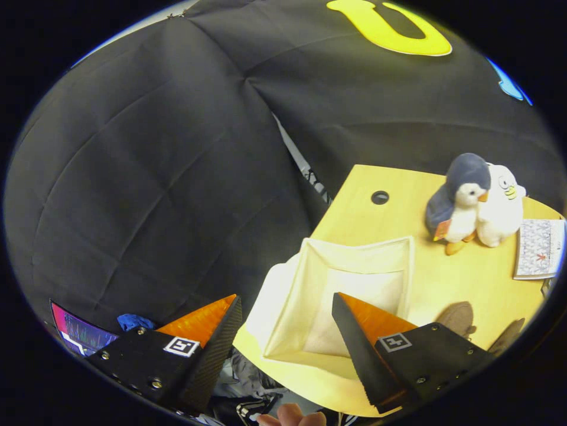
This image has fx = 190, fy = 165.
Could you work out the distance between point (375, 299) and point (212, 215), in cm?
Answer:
approx. 65.1 cm
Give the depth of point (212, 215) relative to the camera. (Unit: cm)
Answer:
approx. 73.5 cm
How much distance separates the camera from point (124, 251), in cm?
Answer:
approx. 50.9 cm
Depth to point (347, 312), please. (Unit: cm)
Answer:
approx. 11.1 cm
